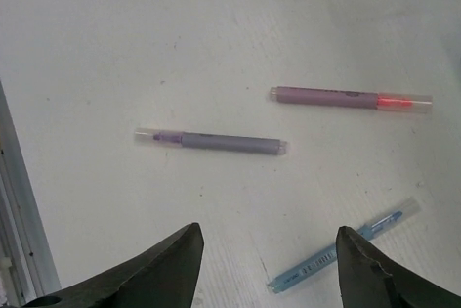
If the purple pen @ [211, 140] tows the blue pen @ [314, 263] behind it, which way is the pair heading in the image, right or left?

left

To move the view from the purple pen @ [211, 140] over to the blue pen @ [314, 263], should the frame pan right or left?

right

